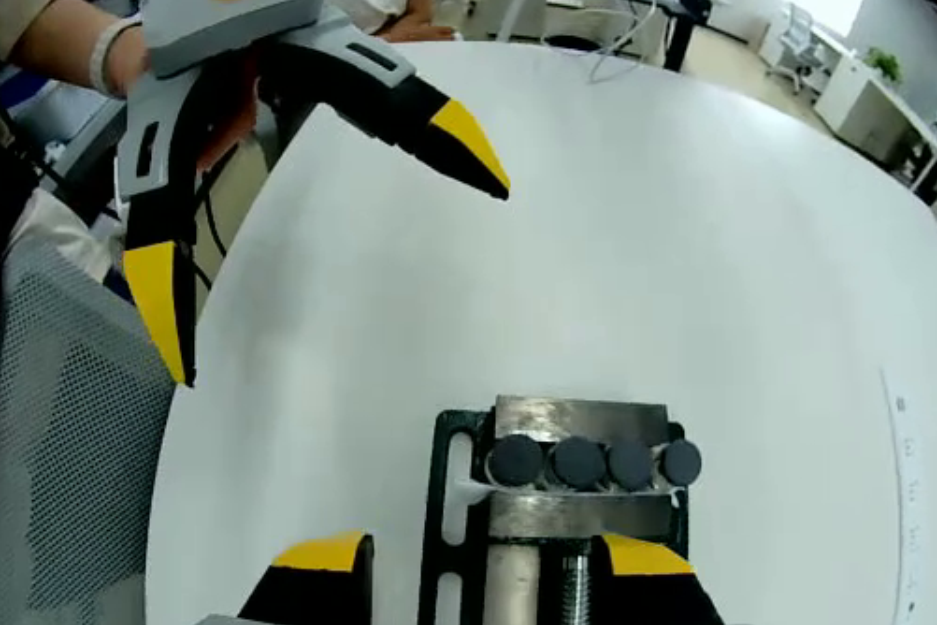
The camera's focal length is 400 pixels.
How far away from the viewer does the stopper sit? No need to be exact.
5 inches
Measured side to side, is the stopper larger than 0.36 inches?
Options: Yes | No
Yes
